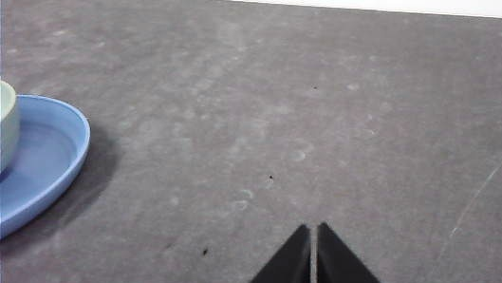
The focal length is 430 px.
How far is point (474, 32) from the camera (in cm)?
61.7
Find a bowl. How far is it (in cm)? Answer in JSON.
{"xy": [6, 122], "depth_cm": 28.6}
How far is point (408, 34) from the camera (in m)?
0.610
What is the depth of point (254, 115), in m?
0.414
